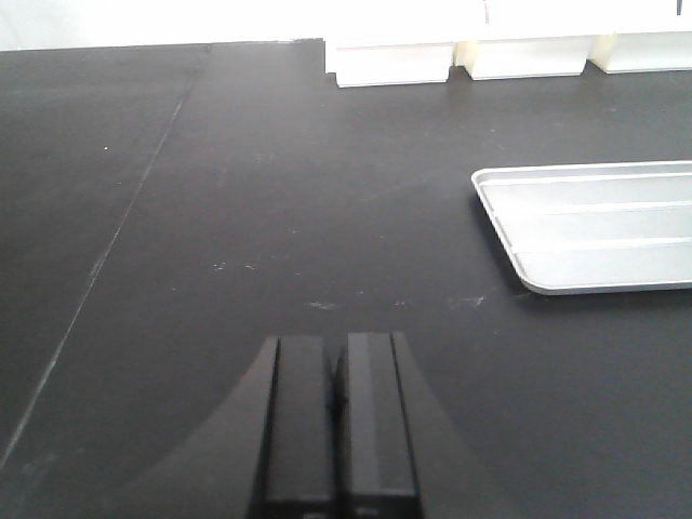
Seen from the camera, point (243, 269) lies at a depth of 35.1 centimeters.
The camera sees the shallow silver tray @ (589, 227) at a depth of 37.5 centimeters.
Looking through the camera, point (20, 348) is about 29.9 centimeters away.
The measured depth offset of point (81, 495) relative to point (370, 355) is 12.8 centimeters.
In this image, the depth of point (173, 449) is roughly 24.7 centimeters.
